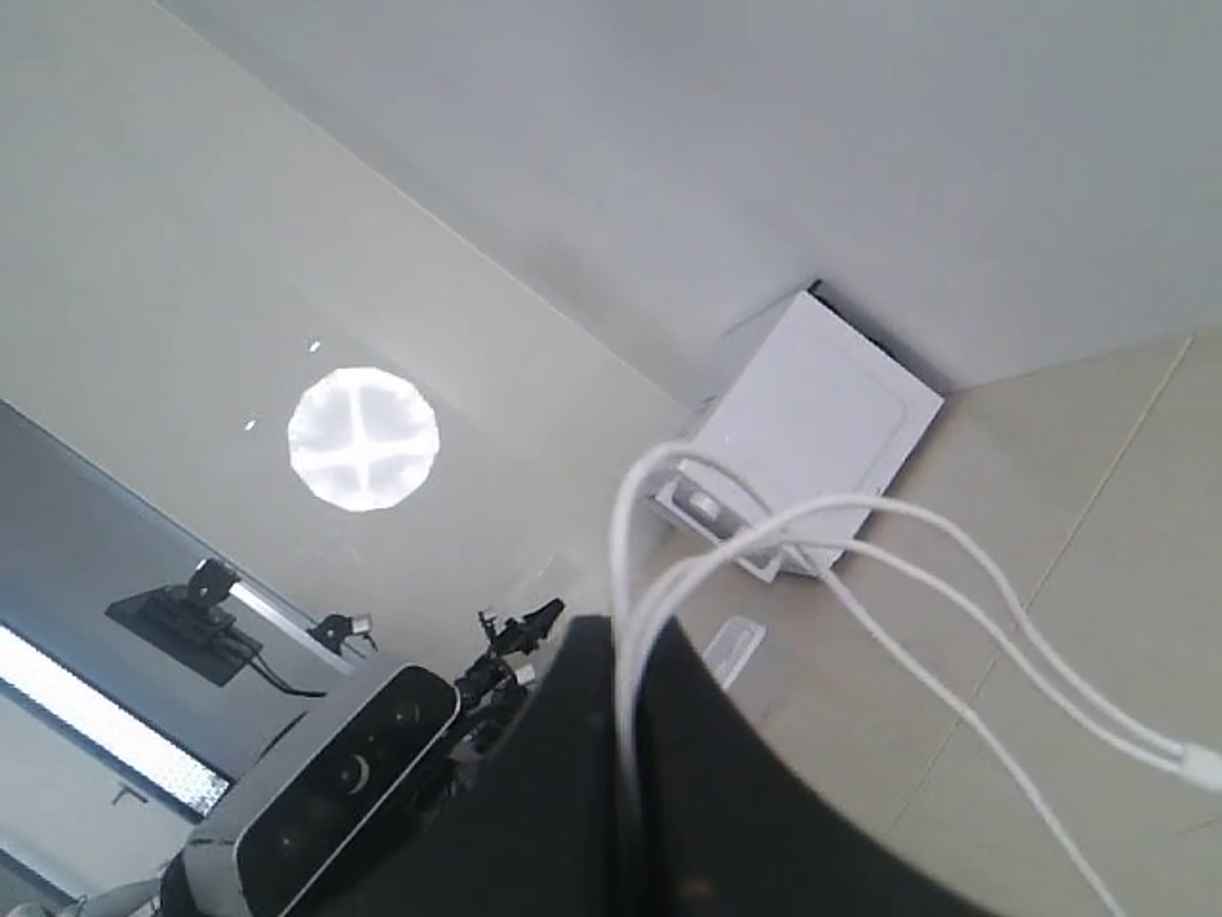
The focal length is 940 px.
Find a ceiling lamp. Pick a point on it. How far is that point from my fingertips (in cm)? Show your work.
Where the fingertips would meet: at (619, 685), depth ≈ 12.0 cm
Ceiling lamp: at (361, 436), depth ≈ 218.5 cm
Forward = object depth - fingertip depth = 218.5 - 12.0 = 206.5 cm
Right of the fingertips ≈ -57.1 cm
Down from the fingertips ≈ 0.2 cm
Straight-line distance = √(forward² + right² + down²) = √(206.5² + (-57.1)² + 0.2²) = 214.2 cm
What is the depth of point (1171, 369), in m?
0.914
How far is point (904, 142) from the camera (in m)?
0.958
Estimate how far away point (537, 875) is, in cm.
6.5
